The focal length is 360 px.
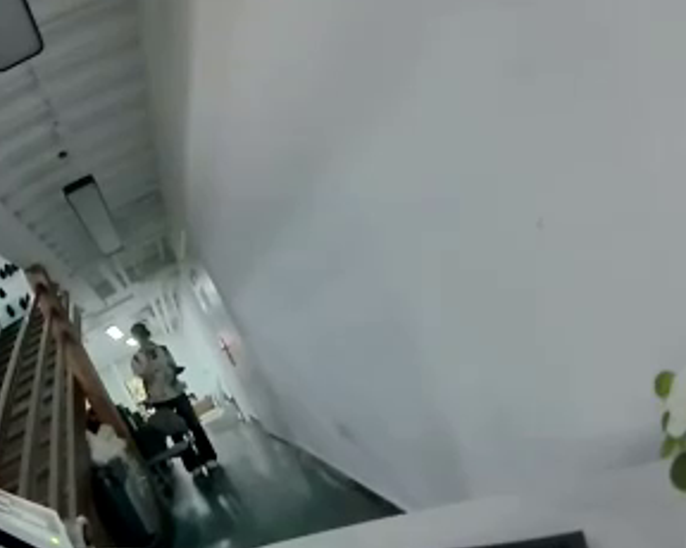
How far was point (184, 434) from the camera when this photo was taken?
3142 millimetres

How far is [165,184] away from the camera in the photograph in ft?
9.67

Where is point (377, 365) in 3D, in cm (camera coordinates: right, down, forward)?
(12.4, 29.9, 123.8)

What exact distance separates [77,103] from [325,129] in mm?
1734

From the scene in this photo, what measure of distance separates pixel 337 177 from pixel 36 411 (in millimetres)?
1631

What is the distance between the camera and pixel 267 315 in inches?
82.19

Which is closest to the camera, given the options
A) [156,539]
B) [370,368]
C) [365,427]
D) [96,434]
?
[370,368]

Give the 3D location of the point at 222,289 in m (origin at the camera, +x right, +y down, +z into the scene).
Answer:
(-0.953, 0.095, 2.868)

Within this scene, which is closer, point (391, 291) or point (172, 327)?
point (391, 291)

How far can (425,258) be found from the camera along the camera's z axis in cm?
88.8

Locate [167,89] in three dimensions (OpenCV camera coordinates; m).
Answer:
(-0.827, -1.046, 1.807)

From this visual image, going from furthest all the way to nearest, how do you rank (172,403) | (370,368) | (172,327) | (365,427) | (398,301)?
(172,327) → (172,403) → (365,427) → (370,368) → (398,301)

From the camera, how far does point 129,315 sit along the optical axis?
3.71m

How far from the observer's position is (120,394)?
3.34 metres

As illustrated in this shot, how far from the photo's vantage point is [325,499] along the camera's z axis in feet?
6.34

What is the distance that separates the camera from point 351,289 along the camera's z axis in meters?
1.21

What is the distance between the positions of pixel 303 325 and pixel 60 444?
56.60 inches

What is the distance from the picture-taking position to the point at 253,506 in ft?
6.98

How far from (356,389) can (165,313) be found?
10.461 ft

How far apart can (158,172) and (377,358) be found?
271.1 cm

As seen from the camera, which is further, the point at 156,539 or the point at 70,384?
the point at 70,384

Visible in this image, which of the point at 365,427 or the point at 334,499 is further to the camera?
the point at 334,499

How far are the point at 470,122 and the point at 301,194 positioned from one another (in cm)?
67.6
